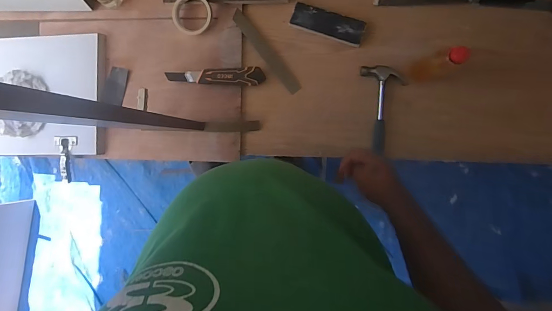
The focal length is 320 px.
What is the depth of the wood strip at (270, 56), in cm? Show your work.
Opposite edges: (235, 10), (297, 92)
Physical size ≈ 25.4 cm
Size in the image = sqrt((297 - 235)^2 + (92 - 10)^2) = 103 px
Depth = focal length * physical size / size in the image = 320 * 25.4 / 103 = 78.9 cm
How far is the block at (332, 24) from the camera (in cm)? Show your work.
Opposite edges: (292, 12), (364, 35)
Physical size ≈ 18.0 cm
Size in the image = sqrt((364 - 292)^2 + (35 - 12)^2) = 76 px
Depth = focal length * physical size / size in the image = 320 * 18.0 / 76 = 75.8 cm
